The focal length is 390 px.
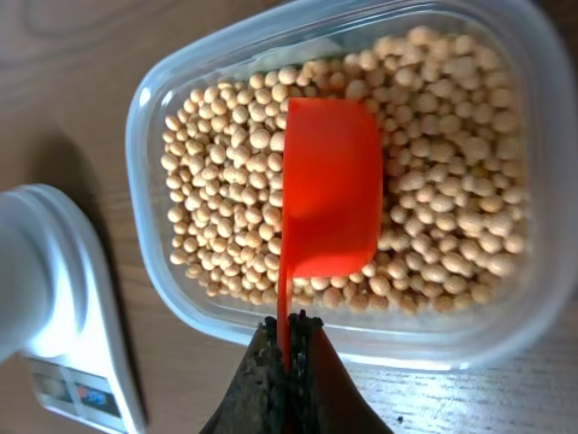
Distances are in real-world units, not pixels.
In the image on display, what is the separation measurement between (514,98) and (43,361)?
0.423m

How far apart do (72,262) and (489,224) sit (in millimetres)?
279

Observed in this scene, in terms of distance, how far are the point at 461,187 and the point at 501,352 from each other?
0.051 metres

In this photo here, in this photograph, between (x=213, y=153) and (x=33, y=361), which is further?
(x=33, y=361)

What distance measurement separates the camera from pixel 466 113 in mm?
123

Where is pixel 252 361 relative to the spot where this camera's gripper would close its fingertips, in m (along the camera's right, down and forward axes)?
(-0.005, -0.005, -0.016)

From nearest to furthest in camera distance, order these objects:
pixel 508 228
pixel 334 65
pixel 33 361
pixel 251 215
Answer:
pixel 508 228
pixel 334 65
pixel 251 215
pixel 33 361

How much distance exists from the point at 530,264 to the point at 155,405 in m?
0.305

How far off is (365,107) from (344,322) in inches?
2.99

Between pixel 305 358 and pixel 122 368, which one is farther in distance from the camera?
pixel 122 368

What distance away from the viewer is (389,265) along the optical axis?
14.1 centimetres

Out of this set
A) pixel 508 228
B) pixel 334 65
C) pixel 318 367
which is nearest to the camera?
pixel 318 367

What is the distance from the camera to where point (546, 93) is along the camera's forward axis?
98mm

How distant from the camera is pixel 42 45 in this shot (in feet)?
1.025

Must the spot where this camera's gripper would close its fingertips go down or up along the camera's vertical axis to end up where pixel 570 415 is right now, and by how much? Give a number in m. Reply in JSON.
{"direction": "down", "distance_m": 0.049}

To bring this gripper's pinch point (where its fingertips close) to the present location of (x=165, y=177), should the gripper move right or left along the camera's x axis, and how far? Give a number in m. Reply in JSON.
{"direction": "left", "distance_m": 0.053}

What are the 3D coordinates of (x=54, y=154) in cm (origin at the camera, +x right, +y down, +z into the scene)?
(-20.2, -5.3, 32.9)

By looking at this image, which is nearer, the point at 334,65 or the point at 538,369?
the point at 334,65

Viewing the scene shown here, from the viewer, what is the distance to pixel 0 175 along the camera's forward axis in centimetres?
38.7

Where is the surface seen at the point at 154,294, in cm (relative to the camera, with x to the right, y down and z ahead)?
(-10.2, 5.9, 29.3)

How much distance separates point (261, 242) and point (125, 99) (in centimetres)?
17.8

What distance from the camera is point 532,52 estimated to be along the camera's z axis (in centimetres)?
9.8

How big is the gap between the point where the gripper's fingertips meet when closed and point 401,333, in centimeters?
5.4

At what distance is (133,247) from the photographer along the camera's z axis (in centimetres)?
29.6

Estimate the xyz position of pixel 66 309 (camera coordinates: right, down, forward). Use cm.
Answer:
(-16.9, 7.0, 29.2)

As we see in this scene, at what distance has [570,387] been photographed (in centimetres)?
16.4

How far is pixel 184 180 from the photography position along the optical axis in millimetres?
173
